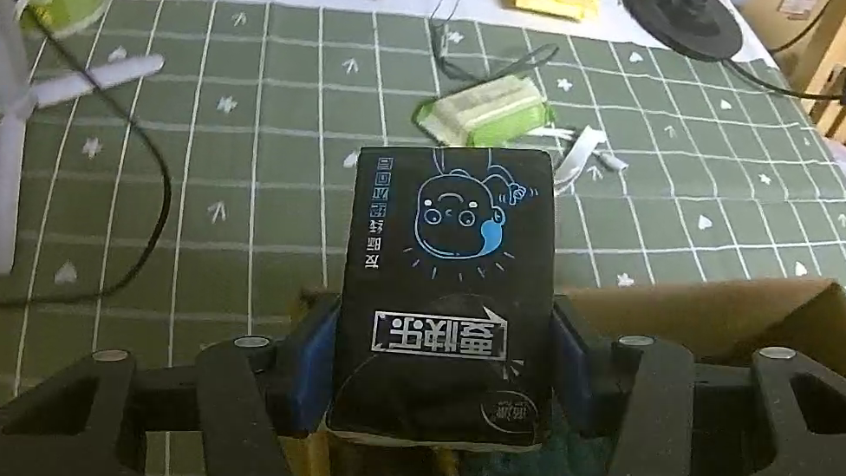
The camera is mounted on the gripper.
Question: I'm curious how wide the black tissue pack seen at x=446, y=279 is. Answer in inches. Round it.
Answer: About 2 inches.

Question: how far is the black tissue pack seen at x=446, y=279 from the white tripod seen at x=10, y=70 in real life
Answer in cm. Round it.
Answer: Roughly 36 centimetres.

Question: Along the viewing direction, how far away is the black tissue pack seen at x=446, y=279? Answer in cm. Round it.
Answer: Roughly 14 centimetres from the viewpoint.

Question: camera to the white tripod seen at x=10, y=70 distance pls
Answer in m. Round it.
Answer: 0.35 metres or so.

